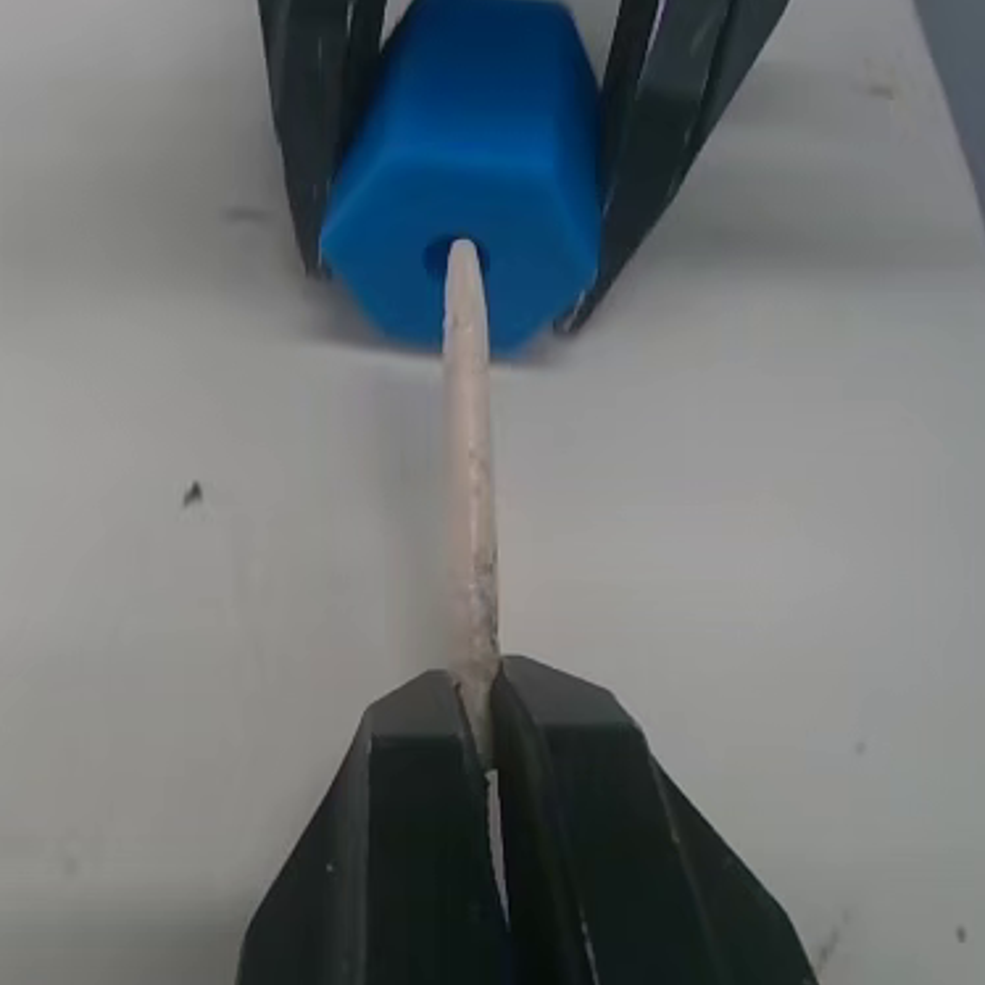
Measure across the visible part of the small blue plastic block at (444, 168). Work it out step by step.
True size ≈ 2.9 cm
Edge pixels: (346, 160), (596, 181)
Apparent size = sqrt((596 - 346)^2 + (181 - 160)^2) = 251 px
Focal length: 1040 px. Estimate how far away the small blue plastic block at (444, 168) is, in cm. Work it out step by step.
Distance from the camera = focal length * true size / apparent size = 1040 * 2.9 / 251 = 12.0 cm
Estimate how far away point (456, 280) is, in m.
0.120
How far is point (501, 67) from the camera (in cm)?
11.8
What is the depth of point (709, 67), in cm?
11.5
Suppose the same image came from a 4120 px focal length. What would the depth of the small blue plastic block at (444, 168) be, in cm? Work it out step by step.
Distance from the camera = focal length * true size / apparent size = 4120 * 2.9 / 251 = 47.6 cm
